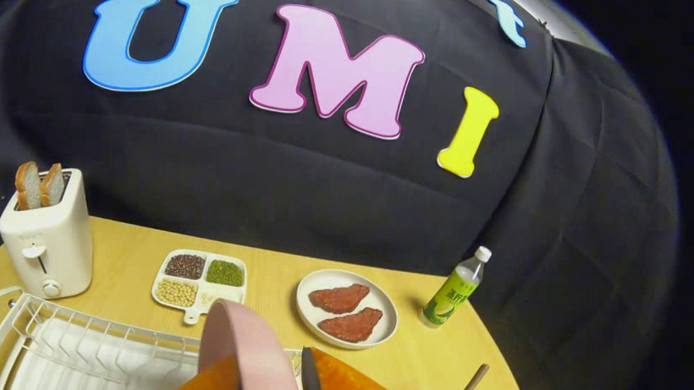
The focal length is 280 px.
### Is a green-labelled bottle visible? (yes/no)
Yes.

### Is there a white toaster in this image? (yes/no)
Yes.

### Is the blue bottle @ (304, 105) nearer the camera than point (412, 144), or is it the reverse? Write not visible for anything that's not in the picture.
not visible

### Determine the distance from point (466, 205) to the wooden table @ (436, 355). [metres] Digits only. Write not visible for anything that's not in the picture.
0.557

